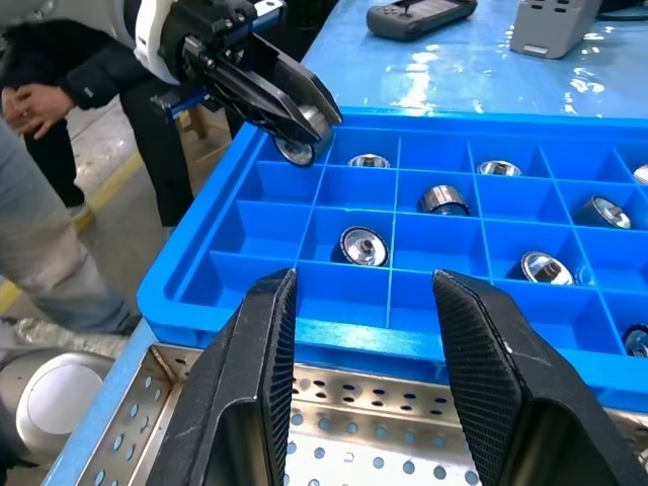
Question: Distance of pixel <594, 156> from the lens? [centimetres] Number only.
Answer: 29.5

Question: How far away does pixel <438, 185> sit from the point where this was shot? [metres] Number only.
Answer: 0.280

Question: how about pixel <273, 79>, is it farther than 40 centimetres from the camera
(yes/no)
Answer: No

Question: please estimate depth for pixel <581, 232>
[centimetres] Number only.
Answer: 23.8

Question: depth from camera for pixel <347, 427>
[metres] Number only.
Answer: 0.195

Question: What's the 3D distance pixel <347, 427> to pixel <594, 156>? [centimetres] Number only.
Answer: 26.9

